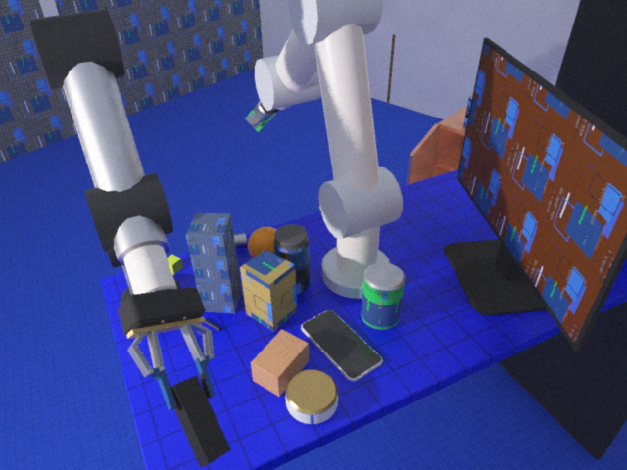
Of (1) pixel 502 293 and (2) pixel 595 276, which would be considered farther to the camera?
(1) pixel 502 293

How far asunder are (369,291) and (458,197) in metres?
0.53

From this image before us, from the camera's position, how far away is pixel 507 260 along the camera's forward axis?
1.02 meters

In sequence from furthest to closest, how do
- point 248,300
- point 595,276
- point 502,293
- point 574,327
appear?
point 502,293, point 248,300, point 574,327, point 595,276

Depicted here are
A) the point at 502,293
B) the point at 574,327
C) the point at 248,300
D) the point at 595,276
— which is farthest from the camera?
the point at 502,293

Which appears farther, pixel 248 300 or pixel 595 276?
pixel 248 300

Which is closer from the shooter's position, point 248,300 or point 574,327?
point 574,327

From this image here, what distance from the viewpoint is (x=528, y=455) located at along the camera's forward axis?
1.72 metres

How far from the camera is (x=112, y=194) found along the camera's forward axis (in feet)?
2.20

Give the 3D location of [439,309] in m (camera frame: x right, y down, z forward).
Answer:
(0.247, 0.147, 0.986)

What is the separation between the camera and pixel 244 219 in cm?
281.9

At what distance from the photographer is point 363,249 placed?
0.97 m

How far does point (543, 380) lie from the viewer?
5.981ft

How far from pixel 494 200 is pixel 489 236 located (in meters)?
0.16

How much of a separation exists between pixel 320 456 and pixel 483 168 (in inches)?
45.56

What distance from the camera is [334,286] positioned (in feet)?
3.32

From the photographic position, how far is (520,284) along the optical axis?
3.372 feet

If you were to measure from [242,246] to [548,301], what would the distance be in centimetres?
62.6

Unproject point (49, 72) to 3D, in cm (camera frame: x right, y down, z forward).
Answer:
(-35.1, -21.6, 64.2)

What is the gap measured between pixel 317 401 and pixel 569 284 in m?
0.44

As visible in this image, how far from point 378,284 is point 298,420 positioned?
10.57 inches

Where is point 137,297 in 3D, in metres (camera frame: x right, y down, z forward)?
(-0.223, 0.079, 0.617)

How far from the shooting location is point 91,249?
2619 mm
